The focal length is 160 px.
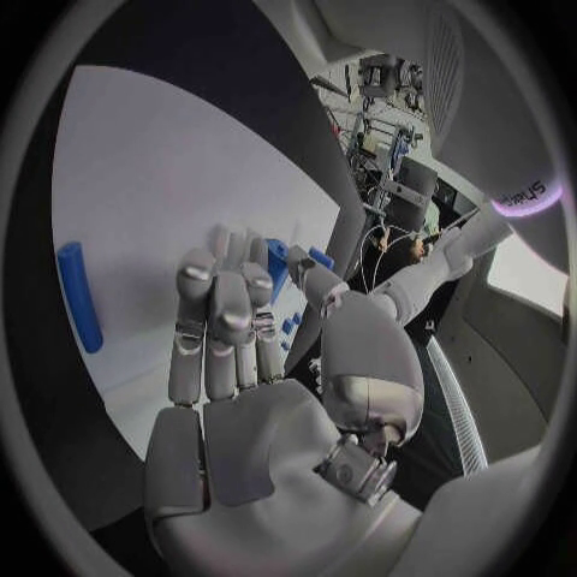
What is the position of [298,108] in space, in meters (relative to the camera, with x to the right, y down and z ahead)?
(0.015, -0.147, 0.127)

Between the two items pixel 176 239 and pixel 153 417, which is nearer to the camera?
pixel 176 239

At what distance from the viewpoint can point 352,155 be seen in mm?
1100

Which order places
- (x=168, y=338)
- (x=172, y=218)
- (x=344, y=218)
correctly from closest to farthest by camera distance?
(x=172, y=218) → (x=168, y=338) → (x=344, y=218)

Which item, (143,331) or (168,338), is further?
(168,338)

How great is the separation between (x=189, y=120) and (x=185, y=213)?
49 mm

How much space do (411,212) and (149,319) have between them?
151.0cm

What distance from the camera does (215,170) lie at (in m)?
0.10

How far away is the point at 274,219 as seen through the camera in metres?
0.17

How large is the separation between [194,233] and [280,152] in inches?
4.06

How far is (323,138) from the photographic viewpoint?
0.595 feet

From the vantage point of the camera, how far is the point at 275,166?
0.463 ft

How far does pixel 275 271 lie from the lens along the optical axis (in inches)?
6.11

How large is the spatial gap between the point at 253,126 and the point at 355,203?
0.40 metres

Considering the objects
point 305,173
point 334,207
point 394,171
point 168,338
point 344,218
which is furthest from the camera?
point 394,171

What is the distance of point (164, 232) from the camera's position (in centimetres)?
8.7

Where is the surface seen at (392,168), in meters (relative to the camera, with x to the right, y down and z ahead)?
(0.901, -0.789, 1.030)

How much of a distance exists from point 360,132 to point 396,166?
0.39 meters

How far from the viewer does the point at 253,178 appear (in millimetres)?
127

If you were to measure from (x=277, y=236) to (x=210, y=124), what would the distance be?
0.394 ft

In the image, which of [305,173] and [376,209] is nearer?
[305,173]

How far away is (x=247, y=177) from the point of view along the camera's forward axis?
0.12 m

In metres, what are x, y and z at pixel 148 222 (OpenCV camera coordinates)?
(-0.083, -0.031, 0.075)
